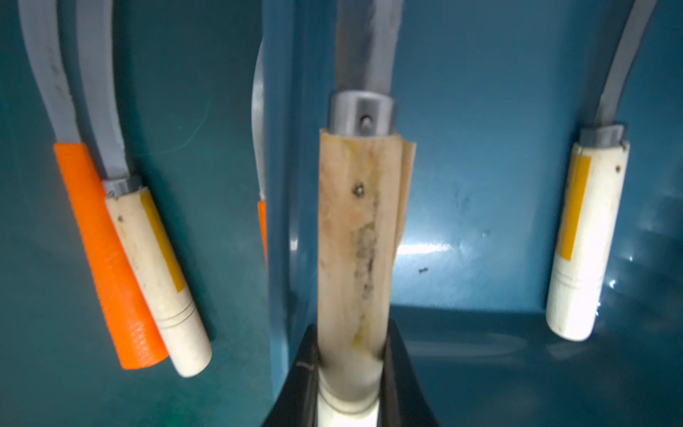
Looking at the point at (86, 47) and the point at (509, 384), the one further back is the point at (509, 384).
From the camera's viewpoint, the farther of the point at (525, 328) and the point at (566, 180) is the point at (525, 328).
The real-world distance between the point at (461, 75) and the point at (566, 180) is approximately 3.6 inches.
